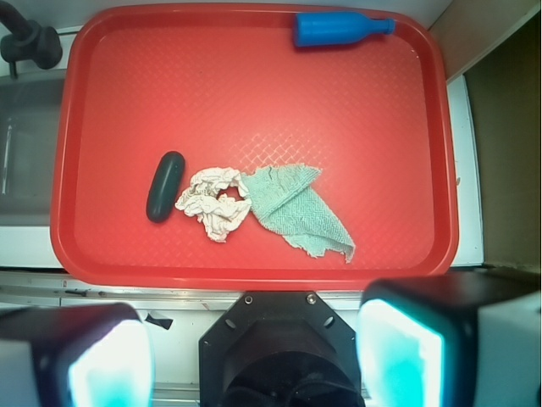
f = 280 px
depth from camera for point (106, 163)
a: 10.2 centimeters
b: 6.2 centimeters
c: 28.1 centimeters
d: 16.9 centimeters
c
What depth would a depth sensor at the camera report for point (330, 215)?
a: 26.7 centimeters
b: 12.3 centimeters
a
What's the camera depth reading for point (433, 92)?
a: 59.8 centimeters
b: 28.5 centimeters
b
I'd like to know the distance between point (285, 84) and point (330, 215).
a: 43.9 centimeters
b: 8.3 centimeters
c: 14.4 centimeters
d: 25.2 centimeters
c
